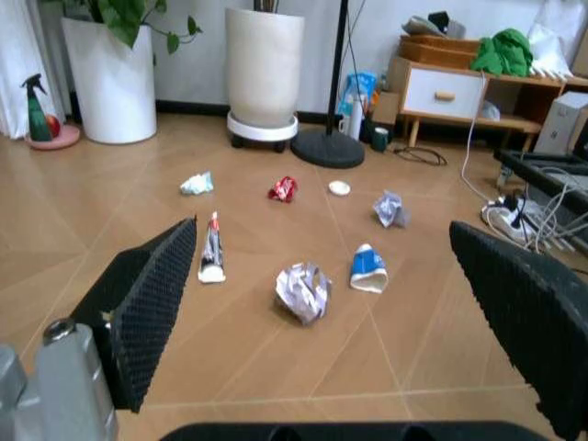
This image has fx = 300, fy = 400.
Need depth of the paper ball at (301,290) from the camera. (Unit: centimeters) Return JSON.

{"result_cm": 71.8}

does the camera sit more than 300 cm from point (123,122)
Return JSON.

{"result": false}

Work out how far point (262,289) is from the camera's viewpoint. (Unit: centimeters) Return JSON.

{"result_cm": 83.7}

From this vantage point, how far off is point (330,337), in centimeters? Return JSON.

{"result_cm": 74.0}

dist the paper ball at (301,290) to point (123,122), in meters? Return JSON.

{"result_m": 1.217}

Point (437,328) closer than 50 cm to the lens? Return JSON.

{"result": false}

